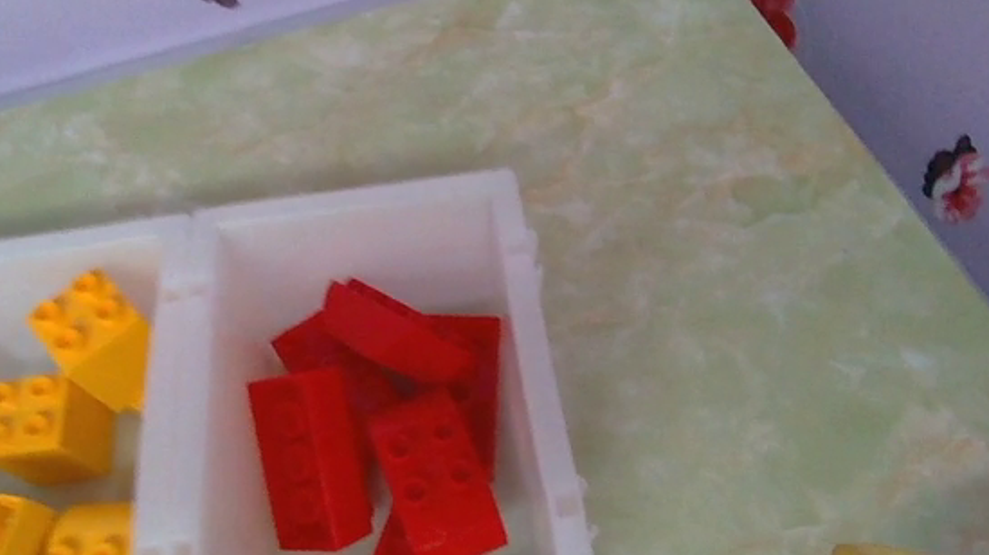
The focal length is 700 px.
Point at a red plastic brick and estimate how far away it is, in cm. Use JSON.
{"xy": [303, 422], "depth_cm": 25.2}
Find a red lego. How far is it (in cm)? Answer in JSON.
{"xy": [427, 458], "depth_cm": 24.3}
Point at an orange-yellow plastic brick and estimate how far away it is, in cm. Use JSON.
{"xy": [47, 431], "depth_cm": 26.1}
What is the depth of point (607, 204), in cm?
34.4
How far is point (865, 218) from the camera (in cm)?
32.9
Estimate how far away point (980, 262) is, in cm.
34.7
